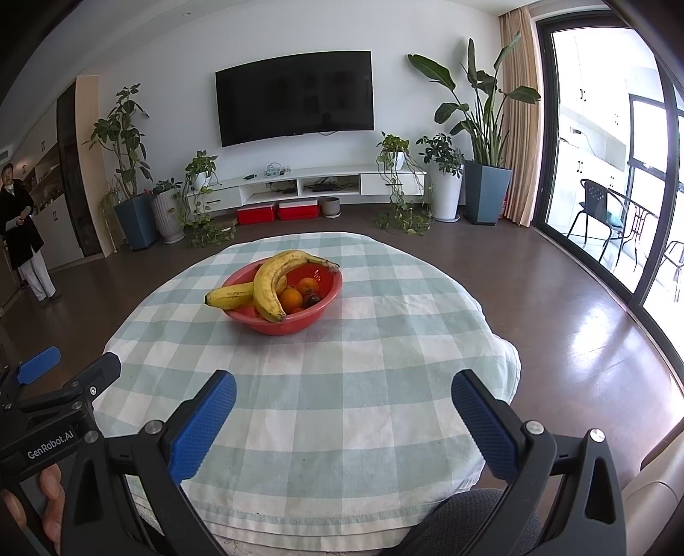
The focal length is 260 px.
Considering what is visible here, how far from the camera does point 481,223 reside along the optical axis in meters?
2.03

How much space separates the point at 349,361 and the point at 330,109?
2.17m

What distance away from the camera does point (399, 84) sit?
1.64 metres

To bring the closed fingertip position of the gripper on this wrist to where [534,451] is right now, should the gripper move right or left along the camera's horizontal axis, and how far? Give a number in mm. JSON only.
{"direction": "right", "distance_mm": 54}

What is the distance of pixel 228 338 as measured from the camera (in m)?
0.38

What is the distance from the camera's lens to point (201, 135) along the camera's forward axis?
1787 mm

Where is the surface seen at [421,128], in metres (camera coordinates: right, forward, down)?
(0.684, 1.873, -1.472)

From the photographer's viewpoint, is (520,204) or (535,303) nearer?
(535,303)

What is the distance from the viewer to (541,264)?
4.938 feet

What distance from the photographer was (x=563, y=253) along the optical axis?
5.429ft

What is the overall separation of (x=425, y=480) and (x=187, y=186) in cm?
249.9

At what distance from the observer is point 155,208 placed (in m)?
1.82

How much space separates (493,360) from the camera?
12.29 inches

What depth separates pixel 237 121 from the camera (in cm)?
175.6

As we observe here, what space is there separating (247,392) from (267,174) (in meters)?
2.13

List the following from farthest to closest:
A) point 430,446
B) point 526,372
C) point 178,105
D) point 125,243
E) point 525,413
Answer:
point 125,243, point 178,105, point 526,372, point 525,413, point 430,446

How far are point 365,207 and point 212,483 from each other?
2431 millimetres

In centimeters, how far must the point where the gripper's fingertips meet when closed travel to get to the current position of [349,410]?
17.3

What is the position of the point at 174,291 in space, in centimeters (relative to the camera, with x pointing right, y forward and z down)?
(-36.9, 48.9, -1.1)

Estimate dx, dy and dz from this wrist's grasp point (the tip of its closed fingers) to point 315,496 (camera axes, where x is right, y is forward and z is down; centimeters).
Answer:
(-2.6, 6.2, 15.0)

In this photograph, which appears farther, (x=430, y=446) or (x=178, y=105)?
(x=178, y=105)

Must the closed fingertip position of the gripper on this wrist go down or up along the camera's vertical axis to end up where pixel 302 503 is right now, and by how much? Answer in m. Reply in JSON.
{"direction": "down", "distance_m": 0.155}

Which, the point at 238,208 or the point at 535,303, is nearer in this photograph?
the point at 535,303

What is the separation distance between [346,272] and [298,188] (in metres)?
1.68

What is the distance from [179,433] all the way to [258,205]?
2.31m

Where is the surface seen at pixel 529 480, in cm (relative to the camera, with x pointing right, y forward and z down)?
(4.7, 4.1, 4.7)

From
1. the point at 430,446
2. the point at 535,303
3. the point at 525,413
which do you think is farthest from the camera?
the point at 535,303
